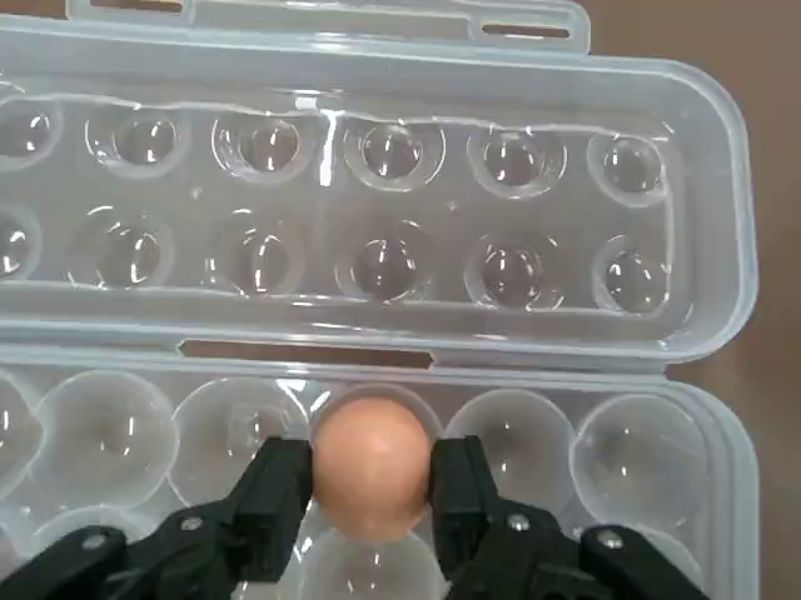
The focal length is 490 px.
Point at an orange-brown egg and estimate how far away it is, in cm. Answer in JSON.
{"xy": [371, 469], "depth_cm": 12.6}
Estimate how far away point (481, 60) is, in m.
0.176
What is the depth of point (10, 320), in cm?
15.9
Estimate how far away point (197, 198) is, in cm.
18.0
